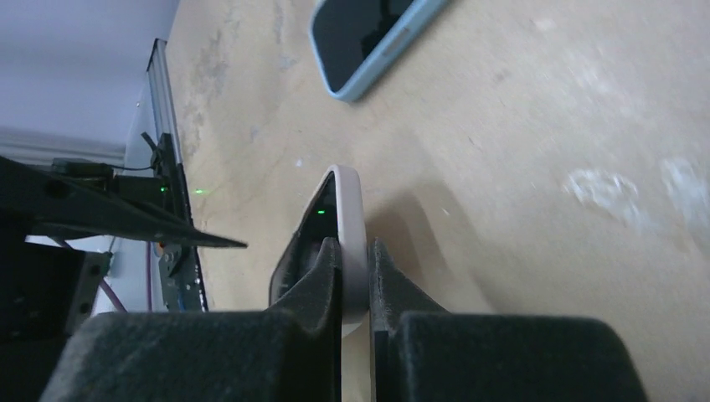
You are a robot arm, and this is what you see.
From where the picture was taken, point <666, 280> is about 11 cm away.
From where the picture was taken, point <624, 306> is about 12 cm away.
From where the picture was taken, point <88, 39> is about 56 cm away.
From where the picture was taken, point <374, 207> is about 21 cm away.
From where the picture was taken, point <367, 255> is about 13 cm away.
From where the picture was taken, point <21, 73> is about 57 cm away.
